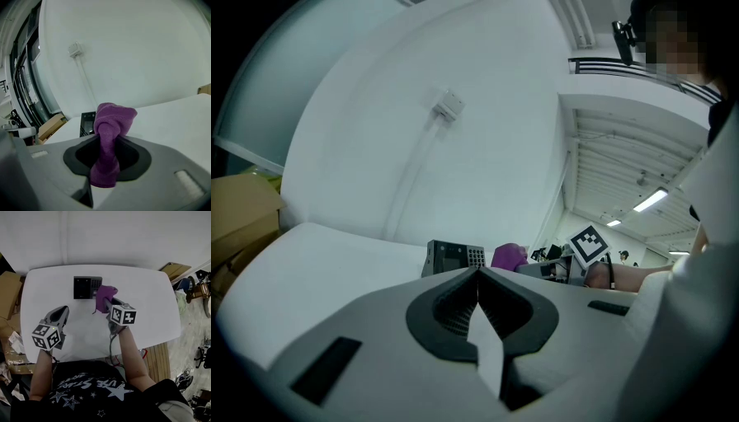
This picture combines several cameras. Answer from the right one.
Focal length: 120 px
Distance of the surface at 423,181 relative to the cloth located at 507,255? -> 35.9 centimetres.
Distance of the surface at 423,130 relative to the surface at 488,210? -> 52.0 centimetres.
Distance of the surface at 440,227 relative to the surface at 571,227? -> 635.4 centimetres.
Distance of the surface at 525,216 relative to the surface at 480,262? -> 99.5 centimetres.
Which would the camera see as farther away: the cloth located at 507,255 or the surface at 423,130? -> The surface at 423,130.
Where along the depth axis is the surface at 440,227, counting from the camera? -> 52.5 centimetres.
